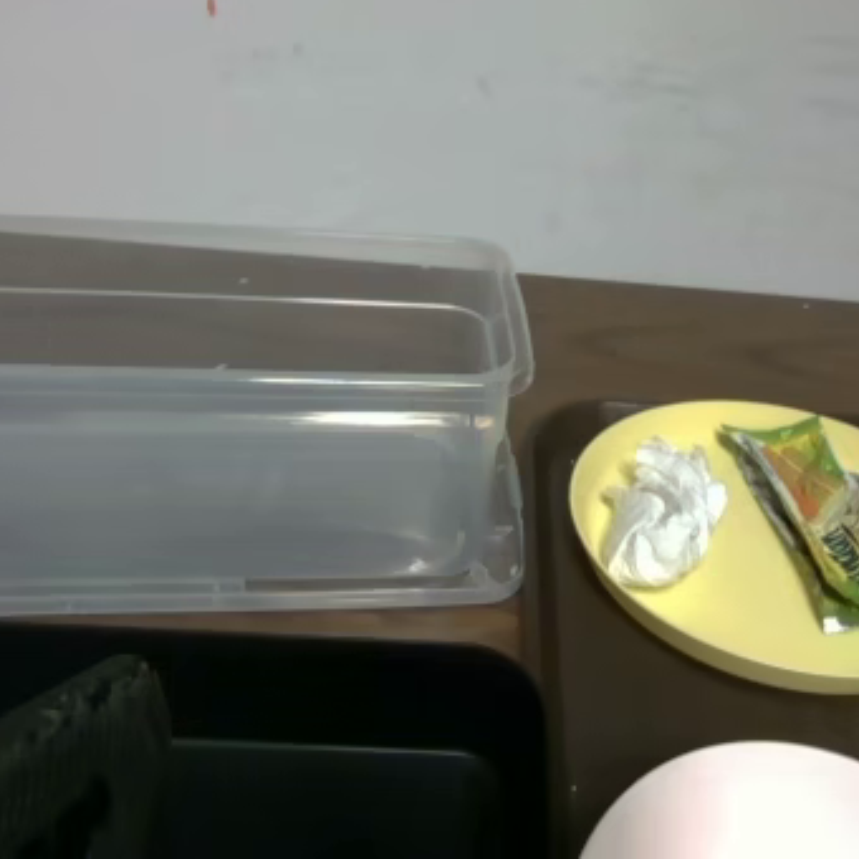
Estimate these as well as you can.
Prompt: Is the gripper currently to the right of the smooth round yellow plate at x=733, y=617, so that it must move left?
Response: no

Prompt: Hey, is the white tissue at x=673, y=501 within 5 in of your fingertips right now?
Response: no

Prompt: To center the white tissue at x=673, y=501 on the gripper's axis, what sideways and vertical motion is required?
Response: It's 56 mm right and 118 mm down.

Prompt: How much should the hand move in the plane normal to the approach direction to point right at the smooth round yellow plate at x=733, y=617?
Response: It's 75 mm right and 143 mm down.

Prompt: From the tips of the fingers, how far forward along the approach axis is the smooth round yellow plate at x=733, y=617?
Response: The smooth round yellow plate at x=733, y=617: 181 mm.

